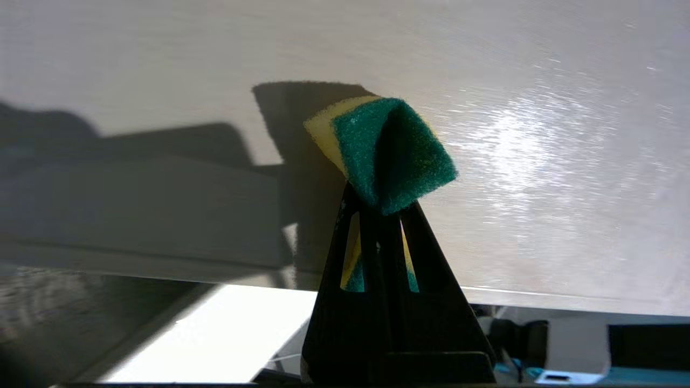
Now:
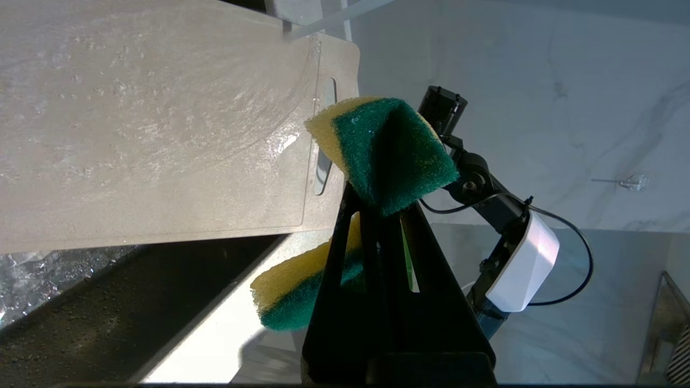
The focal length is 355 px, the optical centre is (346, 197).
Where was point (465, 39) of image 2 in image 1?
out of view
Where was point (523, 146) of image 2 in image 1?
out of view
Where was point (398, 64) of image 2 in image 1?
out of view
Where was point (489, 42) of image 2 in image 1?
out of view
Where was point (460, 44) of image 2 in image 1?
out of view
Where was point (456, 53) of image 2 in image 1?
out of view
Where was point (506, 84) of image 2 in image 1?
out of view
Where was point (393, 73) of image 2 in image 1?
out of view
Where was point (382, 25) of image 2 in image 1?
out of view
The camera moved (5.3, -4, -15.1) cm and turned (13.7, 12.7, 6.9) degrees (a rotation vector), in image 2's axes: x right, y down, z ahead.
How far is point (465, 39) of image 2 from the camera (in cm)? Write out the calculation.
Match in image 1: out of view, so can't triangulate
Depth by eye ≈ 61.1 cm
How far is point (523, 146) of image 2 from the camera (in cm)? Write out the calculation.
Match in image 1: out of view, so can't triangulate
Depth by eye ≈ 64.4 cm
